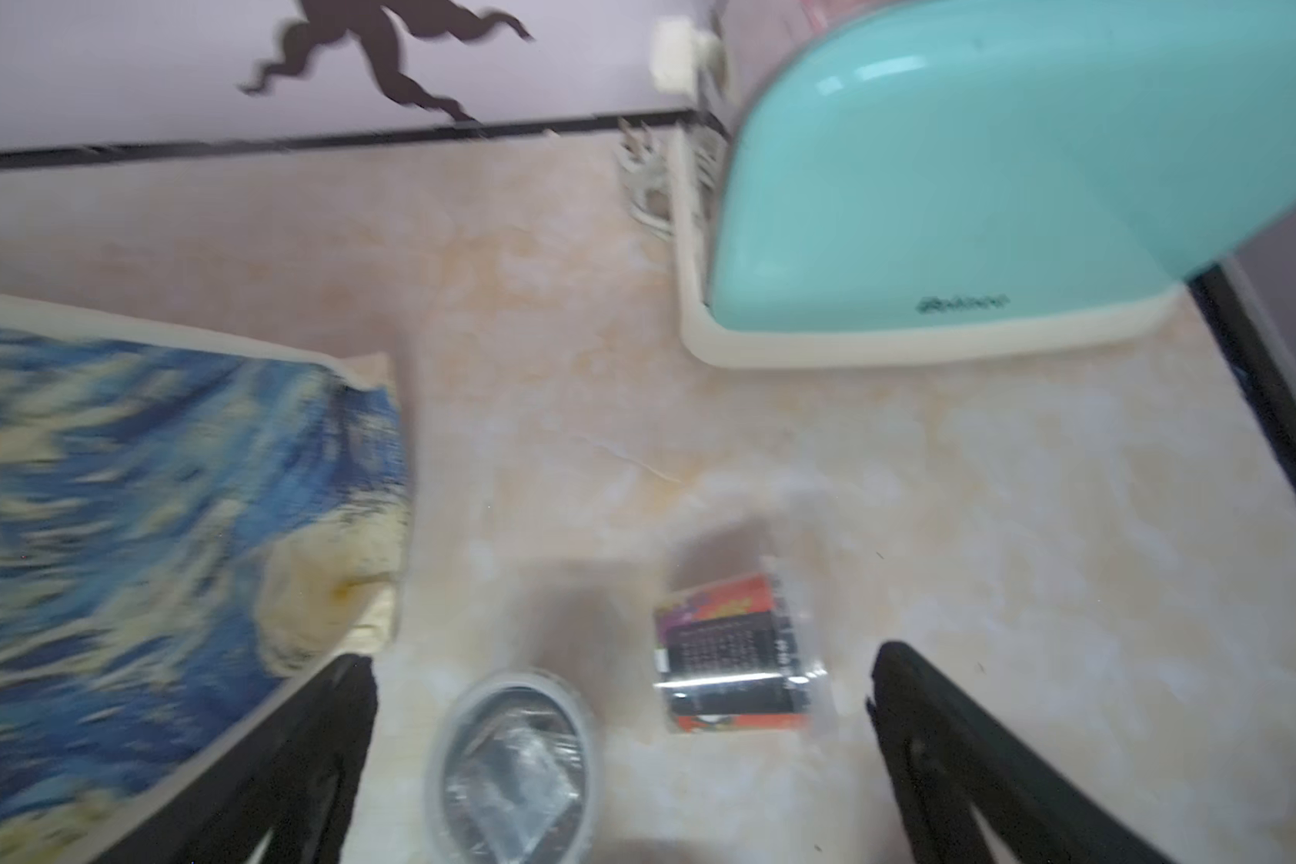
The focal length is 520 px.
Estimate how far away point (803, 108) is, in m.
0.188
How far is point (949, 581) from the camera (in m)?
0.272
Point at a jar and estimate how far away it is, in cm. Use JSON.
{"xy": [515, 786], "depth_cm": 20.0}
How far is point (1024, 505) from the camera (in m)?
0.284
